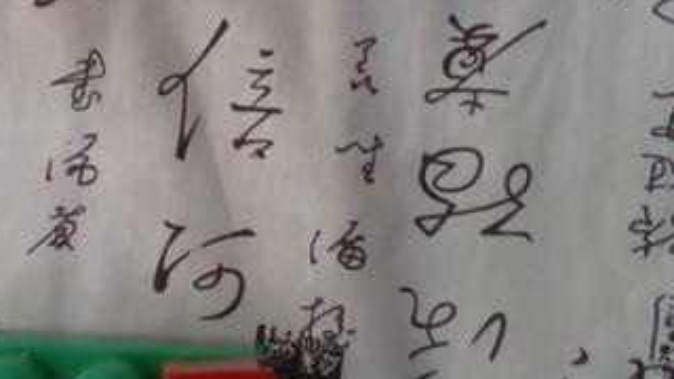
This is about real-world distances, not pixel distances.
The distance of the spot at (x=114, y=352) from the spot at (x=592, y=163) is about 17.6cm.
distance from the spot at (x=384, y=304) to the spot at (x=607, y=333) is roughly 7.8cm
In this image, the depth of the spot at (x=559, y=291) is roughly 34.1cm.
In this photo, of the spot at (x=607, y=333) and the spot at (x=114, y=352), the more distant one is the spot at (x=607, y=333).
